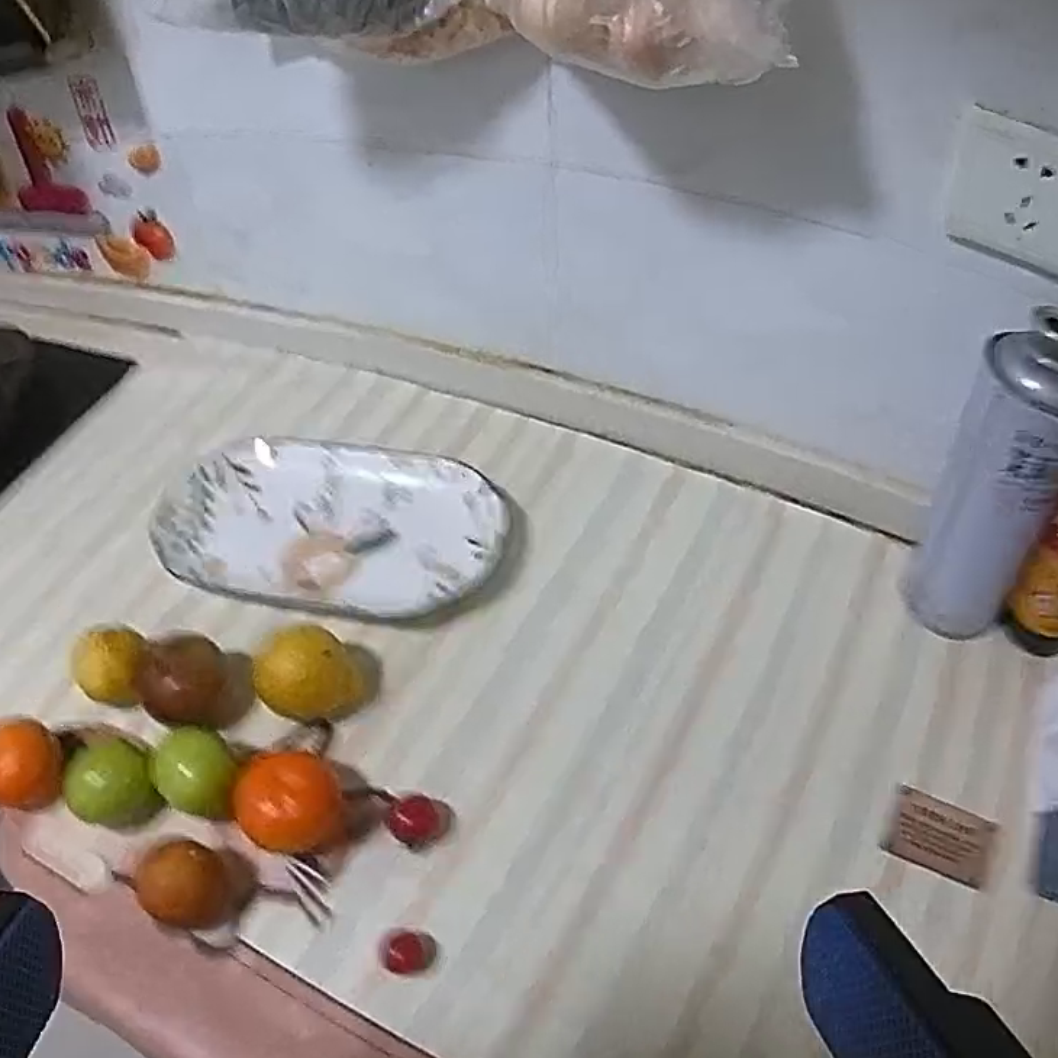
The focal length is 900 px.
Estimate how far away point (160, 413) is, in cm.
81.3
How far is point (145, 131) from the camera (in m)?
0.701
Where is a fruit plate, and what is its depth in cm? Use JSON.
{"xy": [351, 531], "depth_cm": 67.9}
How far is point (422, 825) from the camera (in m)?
0.515
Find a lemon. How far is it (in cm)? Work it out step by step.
Location: (303, 674)
Endpoints: (252, 672), (358, 672)
Apparent span = 358 − 252 = 106 px
True span ≈ 6.8 cm
Depth = focal length × true span ÷ apparent span = 900 × 6.8 ÷ 106 = 57.7 cm
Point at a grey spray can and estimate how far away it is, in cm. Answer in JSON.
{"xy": [1028, 419], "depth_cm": 41.3}
